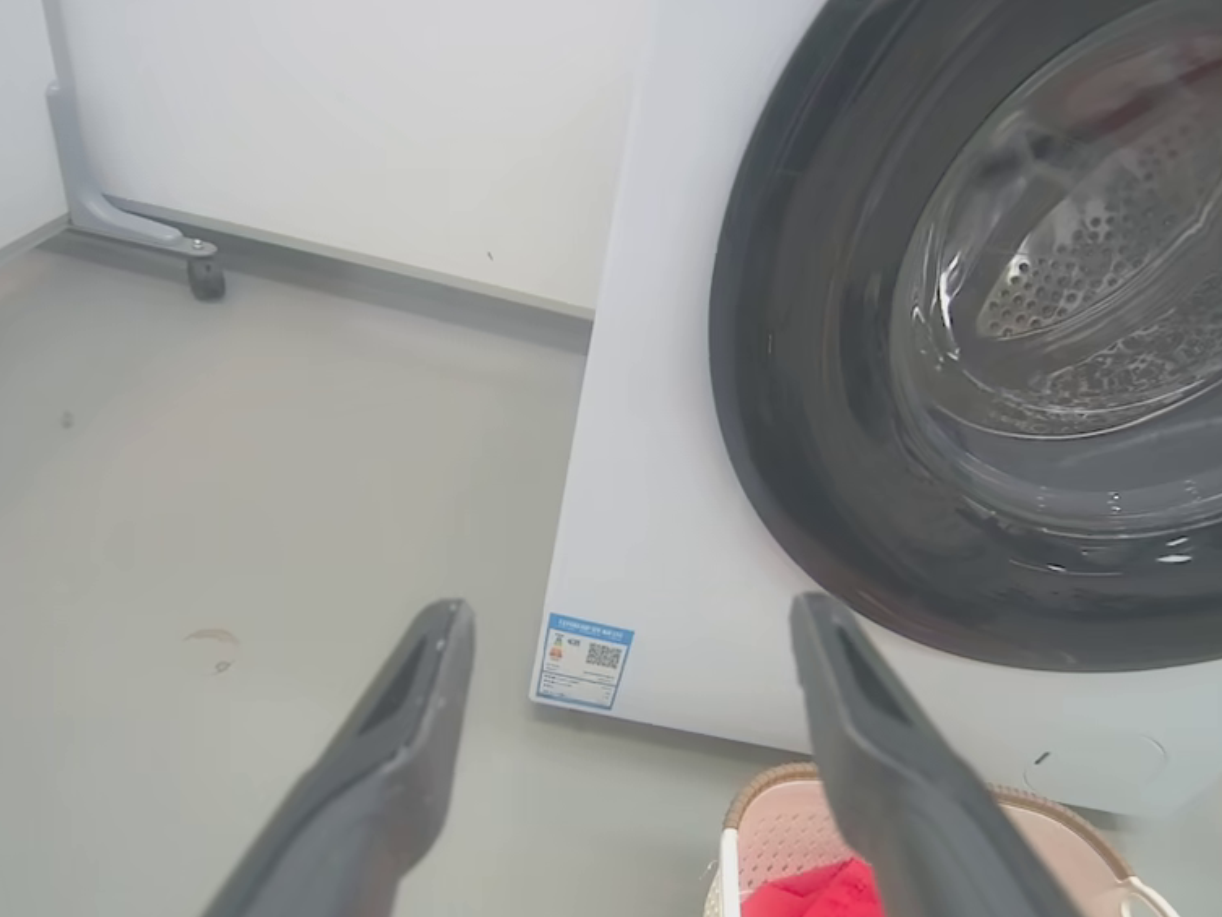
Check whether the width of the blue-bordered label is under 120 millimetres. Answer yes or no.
yes
